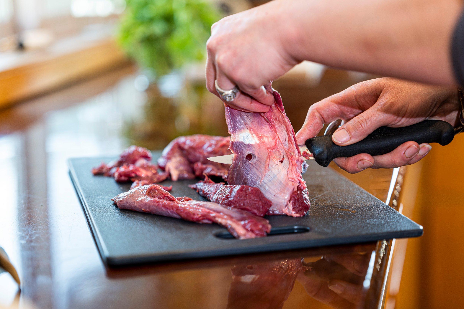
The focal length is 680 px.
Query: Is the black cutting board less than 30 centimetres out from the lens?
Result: no
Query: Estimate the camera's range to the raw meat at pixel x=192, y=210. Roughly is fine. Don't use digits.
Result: sixty-six centimetres
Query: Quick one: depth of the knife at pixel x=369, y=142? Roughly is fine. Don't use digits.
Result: seventy-one centimetres
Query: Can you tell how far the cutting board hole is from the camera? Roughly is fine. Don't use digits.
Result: sixty-five centimetres
